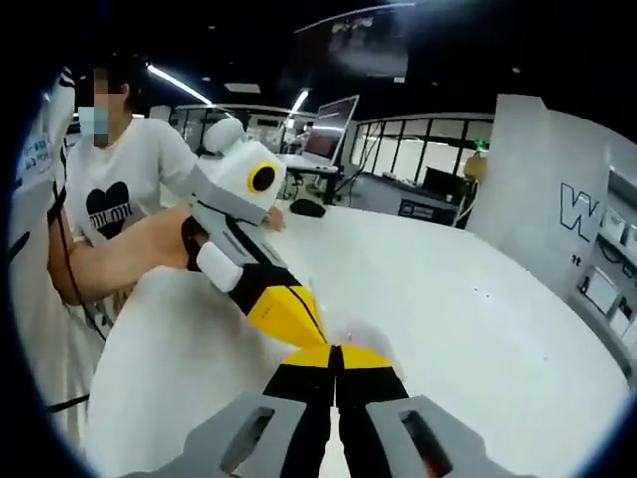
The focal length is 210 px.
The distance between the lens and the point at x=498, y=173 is 1.744 metres.
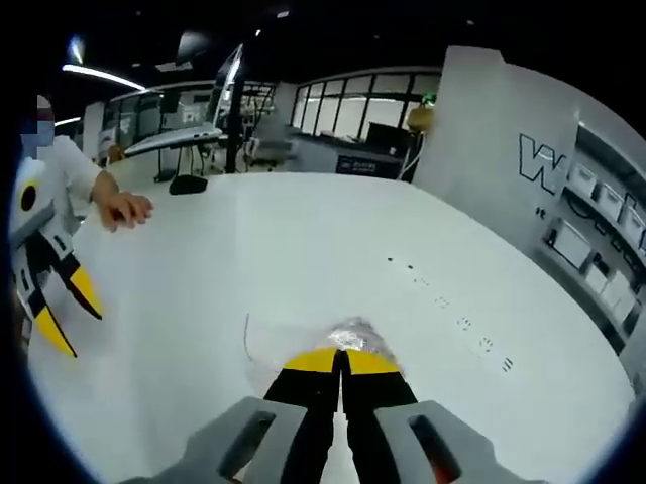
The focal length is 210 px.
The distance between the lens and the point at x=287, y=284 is 0.233 metres.
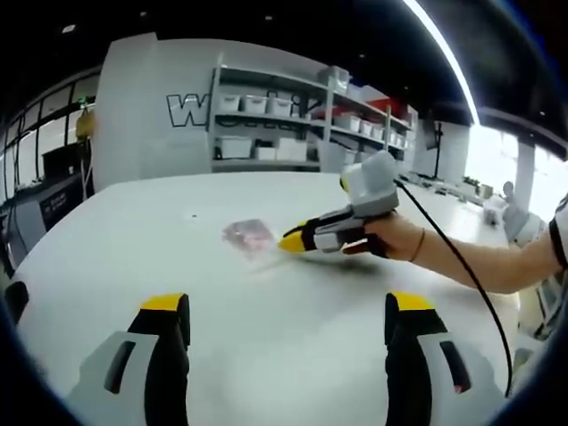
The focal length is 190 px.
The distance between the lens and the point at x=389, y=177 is 0.208 metres.
